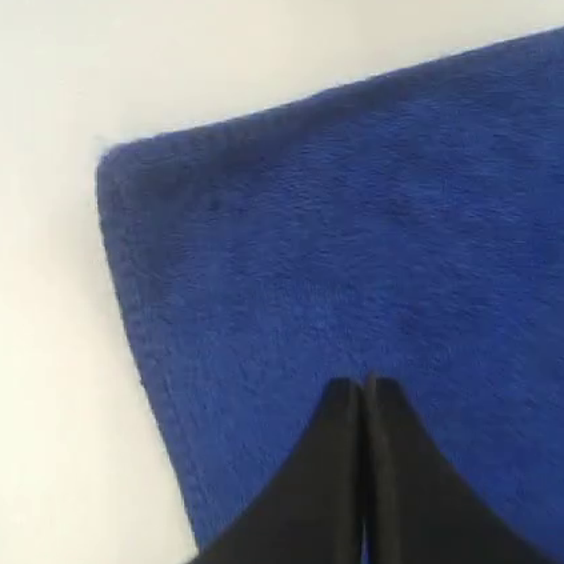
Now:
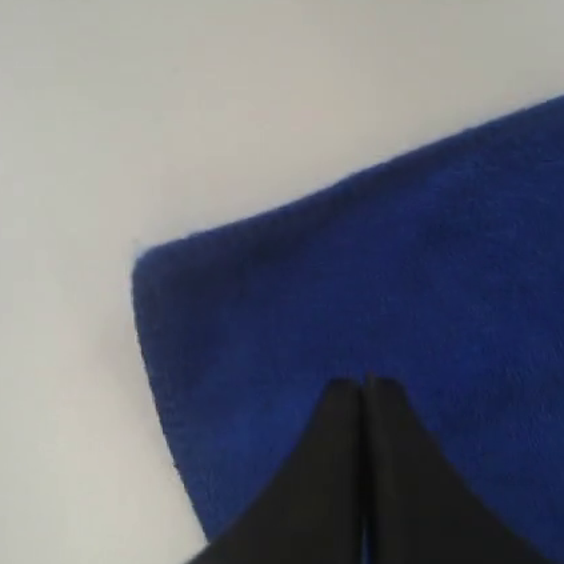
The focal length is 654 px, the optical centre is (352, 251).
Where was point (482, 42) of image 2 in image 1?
out of view
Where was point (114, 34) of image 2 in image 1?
out of view
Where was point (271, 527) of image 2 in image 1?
on the gripper
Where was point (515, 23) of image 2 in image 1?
out of view
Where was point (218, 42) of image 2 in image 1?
out of view
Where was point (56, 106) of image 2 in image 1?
out of view
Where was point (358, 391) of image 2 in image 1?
on the gripper
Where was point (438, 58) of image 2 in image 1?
out of view
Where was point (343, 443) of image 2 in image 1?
on the gripper
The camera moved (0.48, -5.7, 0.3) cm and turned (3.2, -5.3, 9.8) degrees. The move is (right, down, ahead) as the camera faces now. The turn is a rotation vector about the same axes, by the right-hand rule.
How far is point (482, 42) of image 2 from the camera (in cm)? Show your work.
Same point in image 1: out of view, so can't triangulate
Estimated depth: about 21.9 cm
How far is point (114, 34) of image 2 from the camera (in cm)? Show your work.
Same point in image 1: out of view, so can't triangulate
Estimated depth: about 21.0 cm
